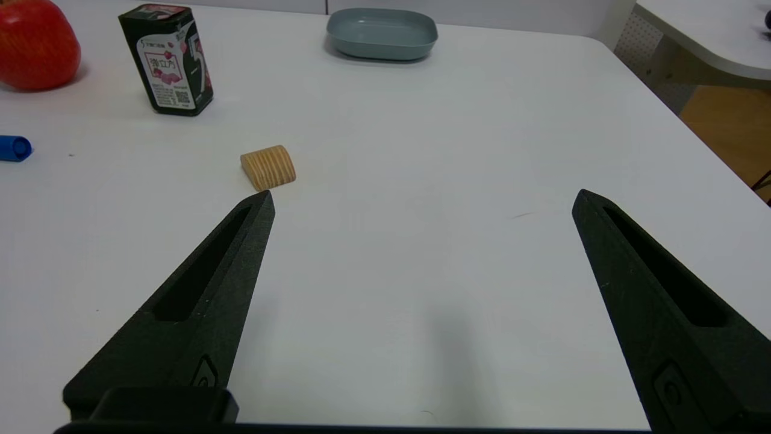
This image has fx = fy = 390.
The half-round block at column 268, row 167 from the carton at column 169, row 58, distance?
About 132 mm, straight-line.

